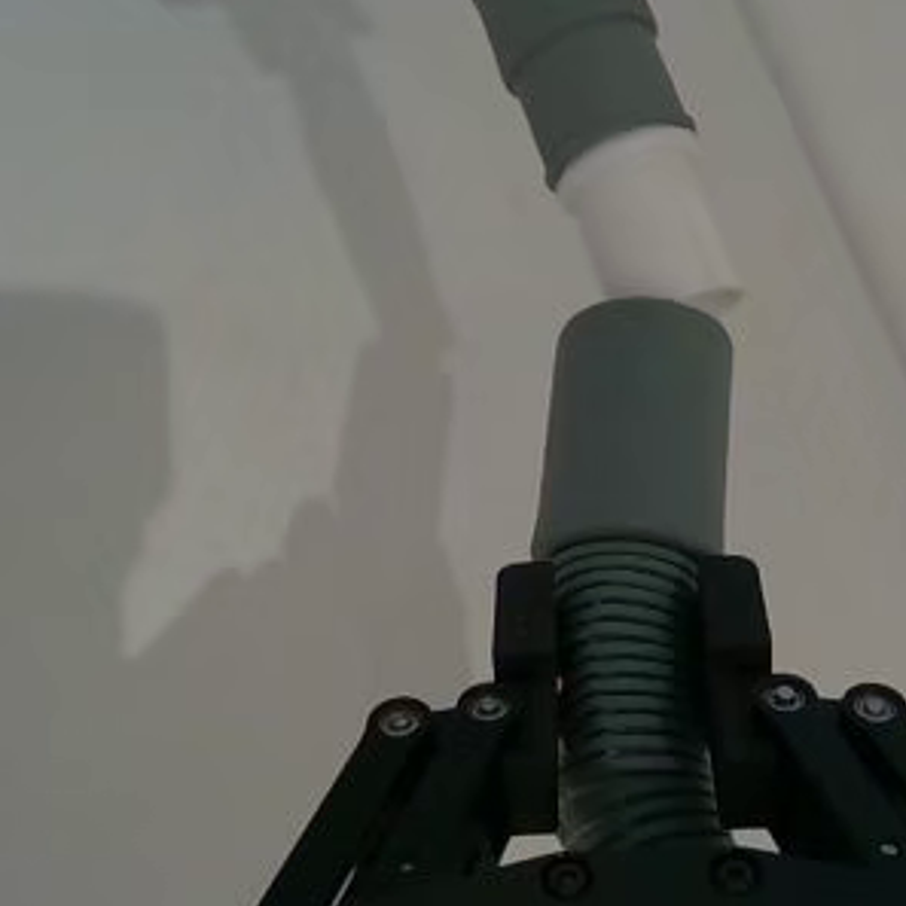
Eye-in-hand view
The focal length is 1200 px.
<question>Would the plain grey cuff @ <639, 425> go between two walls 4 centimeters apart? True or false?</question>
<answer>True</answer>
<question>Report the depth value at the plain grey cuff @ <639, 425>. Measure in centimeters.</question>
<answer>The plain grey cuff @ <639, 425> is at a depth of 17.5 centimeters.</answer>
